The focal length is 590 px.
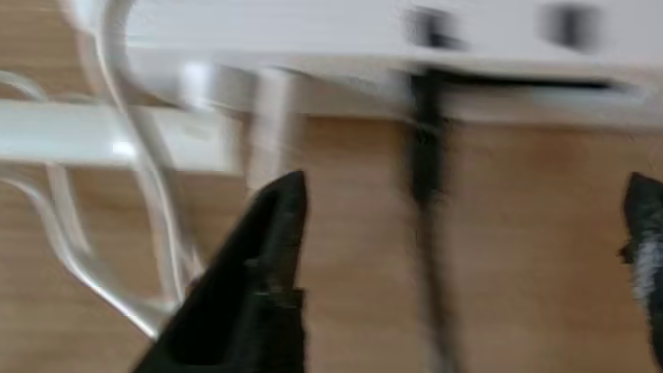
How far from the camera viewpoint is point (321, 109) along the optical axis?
6.97 inches

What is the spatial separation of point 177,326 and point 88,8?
0.357 feet

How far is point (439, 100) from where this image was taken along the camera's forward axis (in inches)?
5.69

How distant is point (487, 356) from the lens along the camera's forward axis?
15.2 cm

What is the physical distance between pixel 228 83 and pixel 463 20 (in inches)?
2.45

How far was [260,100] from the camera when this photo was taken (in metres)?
0.17

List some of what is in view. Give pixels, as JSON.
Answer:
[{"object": "black ethernet cable", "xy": [426, 154]}]

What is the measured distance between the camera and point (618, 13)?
13.6 cm

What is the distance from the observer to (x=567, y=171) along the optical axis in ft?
0.54

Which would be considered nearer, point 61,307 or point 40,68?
point 61,307

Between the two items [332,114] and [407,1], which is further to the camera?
[332,114]

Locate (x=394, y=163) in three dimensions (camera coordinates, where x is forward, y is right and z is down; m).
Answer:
(0.175, 0.020, -0.007)

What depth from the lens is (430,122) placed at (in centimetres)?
14.4

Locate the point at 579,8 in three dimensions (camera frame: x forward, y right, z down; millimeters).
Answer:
(138, 61, -44)

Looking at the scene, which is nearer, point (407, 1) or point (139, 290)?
point (407, 1)

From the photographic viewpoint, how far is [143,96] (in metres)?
0.19

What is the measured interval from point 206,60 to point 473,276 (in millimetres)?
91

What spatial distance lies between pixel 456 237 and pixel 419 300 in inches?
0.82
